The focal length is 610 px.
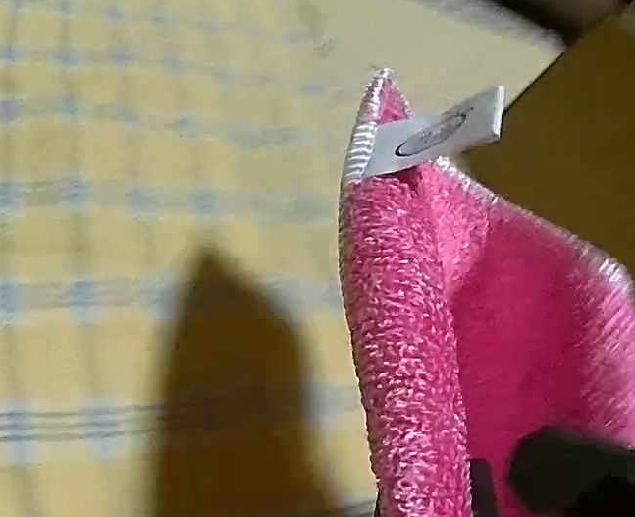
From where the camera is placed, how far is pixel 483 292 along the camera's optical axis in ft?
0.491

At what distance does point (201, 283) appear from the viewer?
0.776 feet

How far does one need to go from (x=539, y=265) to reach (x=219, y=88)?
0.215m

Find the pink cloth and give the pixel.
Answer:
(409,378)

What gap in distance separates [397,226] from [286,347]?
0.378 ft

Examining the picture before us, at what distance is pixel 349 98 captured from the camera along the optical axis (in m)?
0.368

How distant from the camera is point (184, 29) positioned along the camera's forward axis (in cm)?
32.5

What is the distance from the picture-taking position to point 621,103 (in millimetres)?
287

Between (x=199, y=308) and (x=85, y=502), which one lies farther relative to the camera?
(x=199, y=308)

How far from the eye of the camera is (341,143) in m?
0.336

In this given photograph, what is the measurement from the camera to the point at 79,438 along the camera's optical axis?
0.177 meters

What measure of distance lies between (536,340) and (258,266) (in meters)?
0.139

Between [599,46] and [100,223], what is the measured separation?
0.272m

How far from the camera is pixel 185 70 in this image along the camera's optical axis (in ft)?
1.004

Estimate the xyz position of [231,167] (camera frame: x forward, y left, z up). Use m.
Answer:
(0.282, 0.041, 0.043)

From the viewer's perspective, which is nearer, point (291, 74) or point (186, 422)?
point (186, 422)

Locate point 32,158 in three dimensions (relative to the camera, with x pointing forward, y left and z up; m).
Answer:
(0.228, 0.118, 0.043)

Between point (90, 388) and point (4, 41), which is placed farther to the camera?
point (4, 41)

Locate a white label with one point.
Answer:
(444,136)
